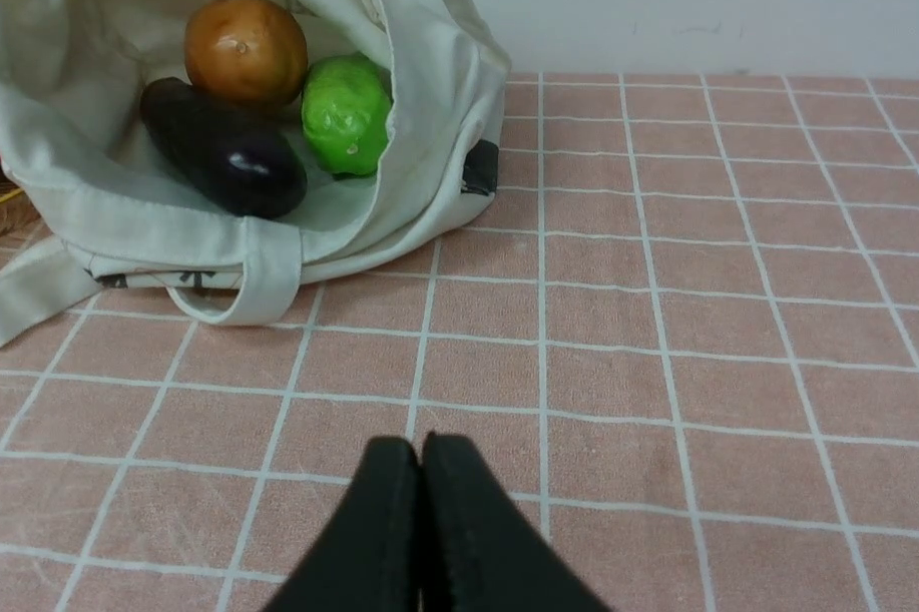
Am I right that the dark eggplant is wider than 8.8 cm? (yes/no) no
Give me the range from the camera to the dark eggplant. approximately 37.8 cm
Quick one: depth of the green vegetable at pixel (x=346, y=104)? approximately 40.9 cm
